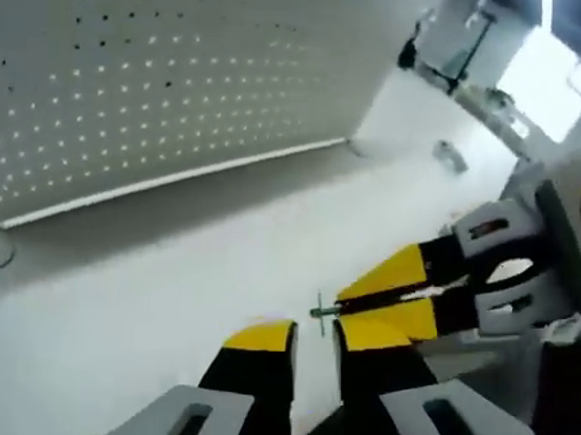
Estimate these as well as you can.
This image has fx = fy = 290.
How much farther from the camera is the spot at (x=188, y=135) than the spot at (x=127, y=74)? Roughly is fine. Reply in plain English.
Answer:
Behind the spot at (x=127, y=74), at a greater camera distance, sits the spot at (x=188, y=135), by 0.12 metres.
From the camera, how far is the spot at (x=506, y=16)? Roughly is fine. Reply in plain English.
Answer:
Measured from the camera, the spot at (x=506, y=16) is 2.87 metres away.
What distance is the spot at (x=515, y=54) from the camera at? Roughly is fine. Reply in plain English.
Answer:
From the lens, the spot at (x=515, y=54) is about 3.03 metres away.
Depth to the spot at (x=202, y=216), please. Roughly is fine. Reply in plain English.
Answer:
The camera sees the spot at (x=202, y=216) at a depth of 0.37 metres.
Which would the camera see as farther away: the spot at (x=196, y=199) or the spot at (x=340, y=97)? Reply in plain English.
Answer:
Of the spot at (x=196, y=199) and the spot at (x=340, y=97), the camera is farther from the spot at (x=340, y=97).
